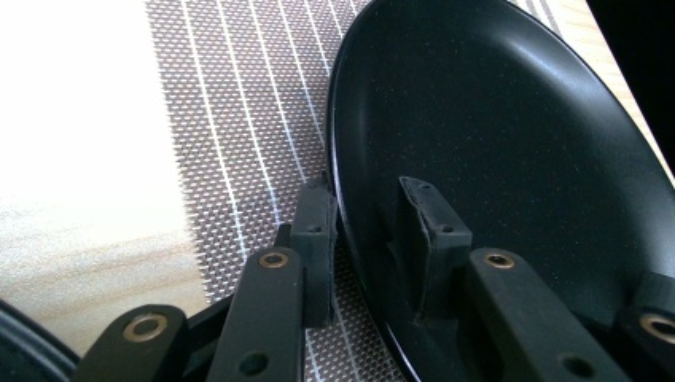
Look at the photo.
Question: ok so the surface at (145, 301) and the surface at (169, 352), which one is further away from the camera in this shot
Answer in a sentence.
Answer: The more distant is the surface at (145, 301).

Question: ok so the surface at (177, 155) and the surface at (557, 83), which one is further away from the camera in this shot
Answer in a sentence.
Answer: The more distant is the surface at (557, 83).

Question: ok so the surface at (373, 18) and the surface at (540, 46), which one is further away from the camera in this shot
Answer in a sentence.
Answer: The more distant is the surface at (540, 46).

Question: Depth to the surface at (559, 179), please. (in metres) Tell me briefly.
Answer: 0.191 metres, roughly.

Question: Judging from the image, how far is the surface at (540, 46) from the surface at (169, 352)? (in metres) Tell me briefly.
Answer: Estimated: 0.231 metres.

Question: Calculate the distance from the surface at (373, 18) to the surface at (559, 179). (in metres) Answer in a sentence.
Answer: I get 0.135 metres.

